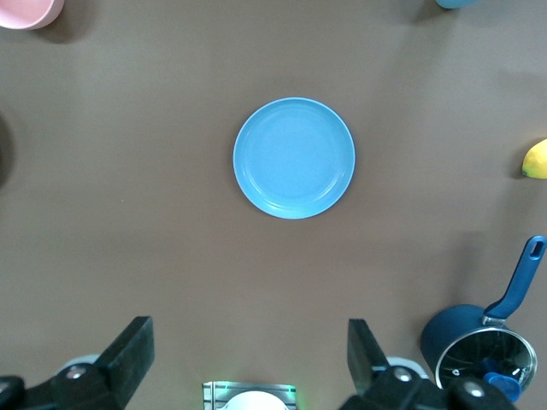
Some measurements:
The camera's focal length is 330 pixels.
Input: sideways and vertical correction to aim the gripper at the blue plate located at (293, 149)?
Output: Just 45 mm to the right and 108 mm up.
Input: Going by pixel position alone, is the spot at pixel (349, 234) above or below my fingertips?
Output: In the camera image, the spot at pixel (349, 234) is above the fingertips.
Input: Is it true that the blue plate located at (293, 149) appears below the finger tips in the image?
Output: No.
